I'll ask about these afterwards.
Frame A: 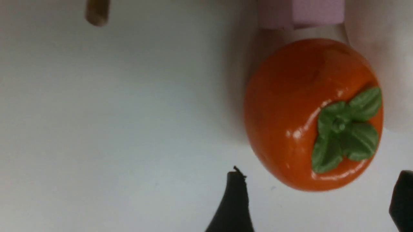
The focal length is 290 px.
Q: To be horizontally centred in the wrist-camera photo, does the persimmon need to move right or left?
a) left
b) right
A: a
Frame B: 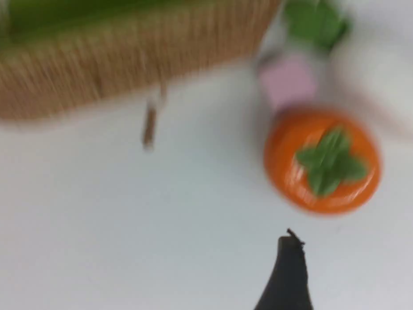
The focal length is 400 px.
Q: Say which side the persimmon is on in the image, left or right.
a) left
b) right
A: b
